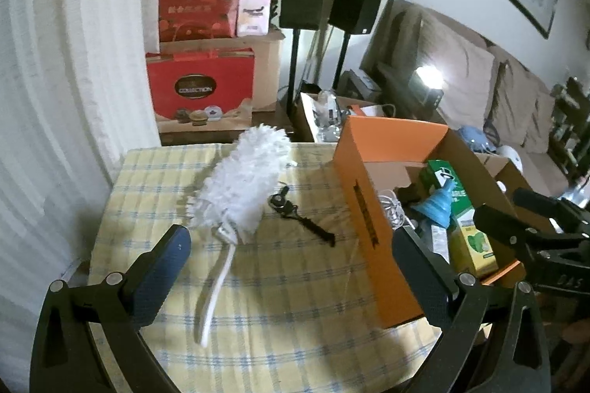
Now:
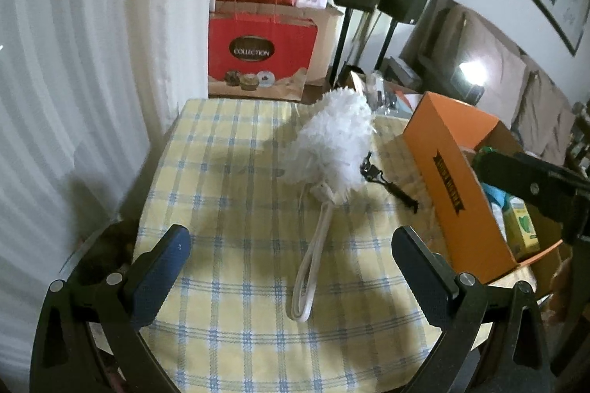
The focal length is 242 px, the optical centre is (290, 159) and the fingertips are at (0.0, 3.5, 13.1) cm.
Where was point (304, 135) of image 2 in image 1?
[206, 184]
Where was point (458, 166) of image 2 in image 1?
[371, 198]
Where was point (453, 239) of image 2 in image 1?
[374, 272]
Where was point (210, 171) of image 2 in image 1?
[139, 218]
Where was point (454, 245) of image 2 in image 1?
[375, 277]
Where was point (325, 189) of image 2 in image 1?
[226, 232]
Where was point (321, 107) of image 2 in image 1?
[230, 152]
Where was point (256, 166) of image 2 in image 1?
[176, 212]
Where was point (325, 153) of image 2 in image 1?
[221, 200]
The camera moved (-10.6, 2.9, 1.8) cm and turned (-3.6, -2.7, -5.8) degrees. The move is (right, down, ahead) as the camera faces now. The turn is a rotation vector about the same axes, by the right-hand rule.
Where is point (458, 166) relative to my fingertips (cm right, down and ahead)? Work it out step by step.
In image 1: (371, 198)
Lens distortion: too large to triangulate
Estimated depth: about 24.8 cm
Right of the camera: about 20.9 cm
Down from the camera: about 0.9 cm
From the fingertips = (right, down, depth) - fingertips = (20.9, 0.9, 24.8) - (0.0, 3.5, 13.1) = (20.9, -2.6, 11.7) cm
Is that point where the fingertips would close? no
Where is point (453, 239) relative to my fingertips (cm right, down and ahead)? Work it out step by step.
In image 1: (374, 272)
Lens distortion: too large to triangulate
Estimated depth: about 24.2 cm
Right of the camera: about 20.6 cm
Down from the camera: about 10.1 cm
From the fingertips = (right, down, depth) - fingertips = (20.6, 10.1, 24.2) - (0.0, 3.5, 13.1) = (20.6, 6.6, 11.1) cm
Is that point where the fingertips would close? no
